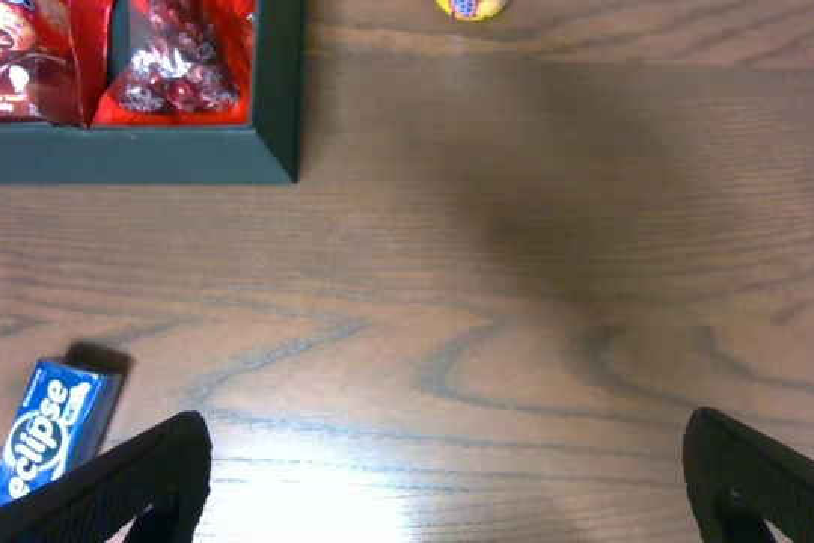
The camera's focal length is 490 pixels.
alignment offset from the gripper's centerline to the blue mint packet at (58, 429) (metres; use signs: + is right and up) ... [-0.204, -0.113]
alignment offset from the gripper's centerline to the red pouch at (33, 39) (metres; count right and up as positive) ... [-0.224, 0.075]
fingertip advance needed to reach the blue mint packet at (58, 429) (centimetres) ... 12.6
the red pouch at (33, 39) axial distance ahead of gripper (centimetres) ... 22.0
